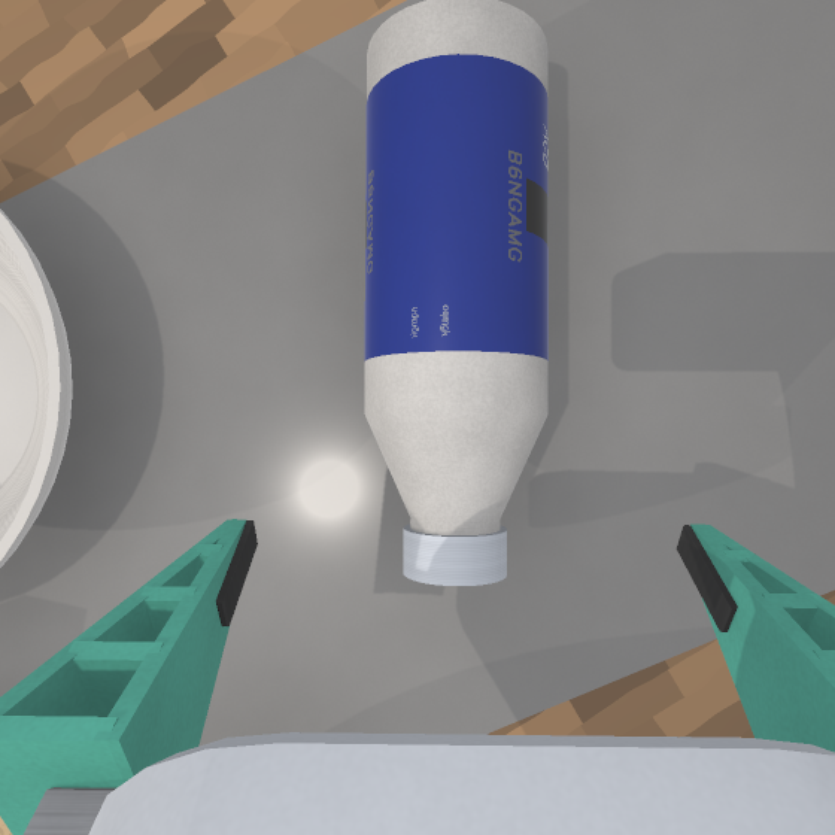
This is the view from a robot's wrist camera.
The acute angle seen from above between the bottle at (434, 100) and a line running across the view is 90°.
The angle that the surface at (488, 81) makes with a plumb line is 72°.
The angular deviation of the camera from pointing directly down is 5°.
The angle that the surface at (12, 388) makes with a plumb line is 90°.
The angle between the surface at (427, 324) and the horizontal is 14°.
